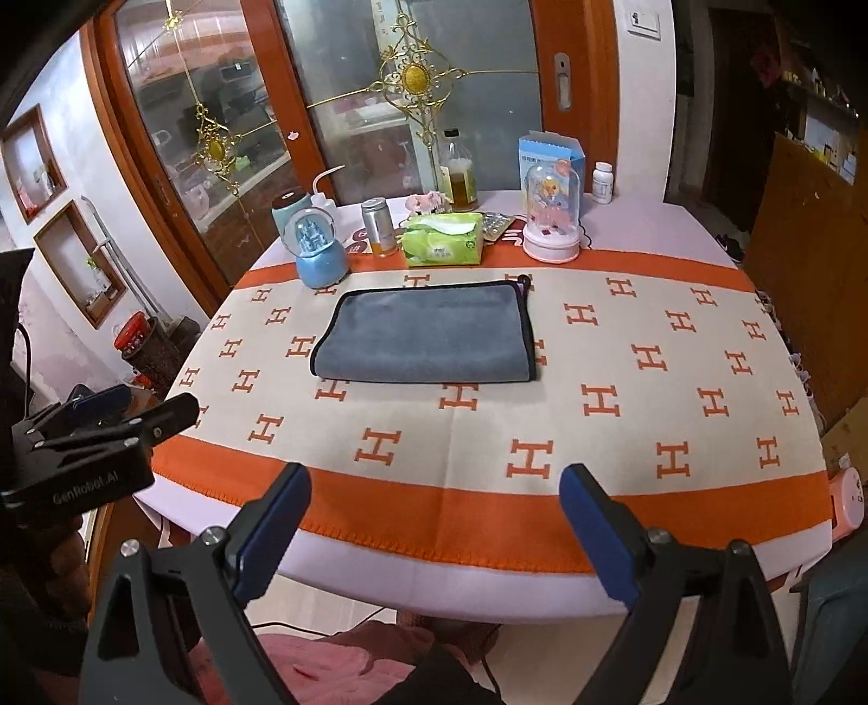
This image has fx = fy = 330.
Q: Which would need a smaller patch of clear table to be put down, the grey microfibre towel at (x=465, y=331) or the blue snow globe?
A: the blue snow globe
Q: If the grey microfibre towel at (x=465, y=331) were laid flat and centered on top of the blue snow globe, would it overhang the edges?
A: yes
Q: If a person has spotted the small white bottle at (x=604, y=179), is looking rightward in the picture the right advice for finding the green tissue pack?
A: no
Q: If the picture were mirrored vertically, on which side of the green tissue pack would the blue snow globe show up, left or right?
A: left
Q: To widen the gap between the blue snow globe and the small white bottle at (x=604, y=179) by moving only the small white bottle at (x=604, y=179), should it be shoved left or right in the image?
A: right
